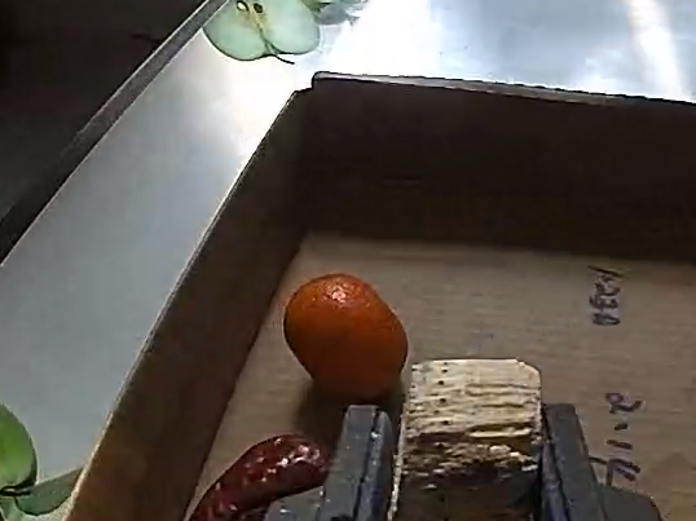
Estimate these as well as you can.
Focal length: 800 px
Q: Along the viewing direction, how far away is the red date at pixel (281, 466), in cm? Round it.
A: 16 centimeters.
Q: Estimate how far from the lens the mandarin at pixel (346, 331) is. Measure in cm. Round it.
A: 19 centimeters.
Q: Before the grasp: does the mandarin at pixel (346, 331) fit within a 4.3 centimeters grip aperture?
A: Yes.
